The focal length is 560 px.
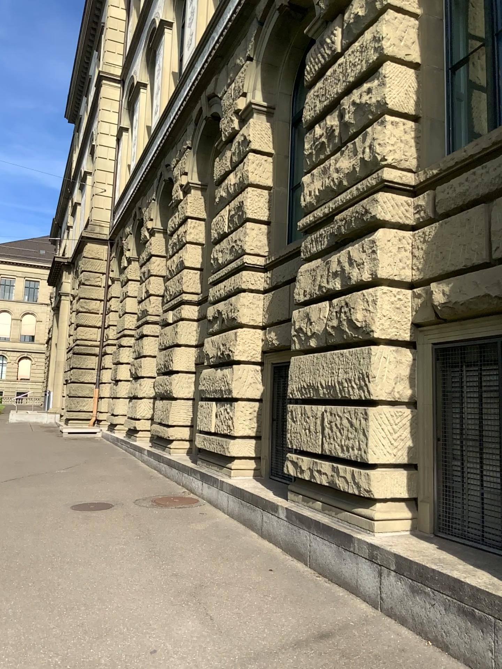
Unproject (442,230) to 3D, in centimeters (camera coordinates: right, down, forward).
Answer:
(155, -79, 451)

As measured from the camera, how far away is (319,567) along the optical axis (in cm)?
470

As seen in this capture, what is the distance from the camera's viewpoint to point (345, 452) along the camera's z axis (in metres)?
4.86

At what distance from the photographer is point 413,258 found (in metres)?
4.68

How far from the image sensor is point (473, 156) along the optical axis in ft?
14.1

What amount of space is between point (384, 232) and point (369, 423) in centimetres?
163

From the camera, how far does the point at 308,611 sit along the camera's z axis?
3949 mm

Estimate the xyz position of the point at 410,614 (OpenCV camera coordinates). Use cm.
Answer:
(105, 189, 366)

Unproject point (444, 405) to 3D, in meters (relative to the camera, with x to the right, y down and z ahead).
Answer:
(1.59, 0.63, 4.54)

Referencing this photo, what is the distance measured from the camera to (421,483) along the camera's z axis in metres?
4.54

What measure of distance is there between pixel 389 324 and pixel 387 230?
32.6 inches

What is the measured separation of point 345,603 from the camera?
4078mm

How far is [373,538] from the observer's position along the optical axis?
423cm

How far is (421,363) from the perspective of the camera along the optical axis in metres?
4.68
